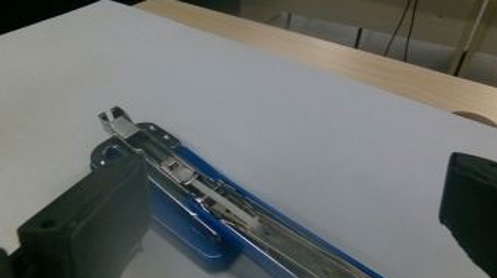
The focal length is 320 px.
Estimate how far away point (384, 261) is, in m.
0.174
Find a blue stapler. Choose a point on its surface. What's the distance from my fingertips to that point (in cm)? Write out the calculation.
Where the fingertips would meet: at (291, 162), depth: about 11.2 cm
Blue stapler: at (220, 224), depth: about 15.9 cm
Forward = object depth - fingertip depth = 15.9 - 11.2 = 4.7 cm
Right of the fingertips: about -3.2 cm
Down from the fingertips: about 3.4 cm
Total distance = sqrt(forward^2 + right^2 + down^2) = sqrt(4.7^2 + (-3.2)^2 + 3.4^2) = 6.6 cm
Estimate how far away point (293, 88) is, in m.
0.303
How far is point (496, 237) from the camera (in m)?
0.073
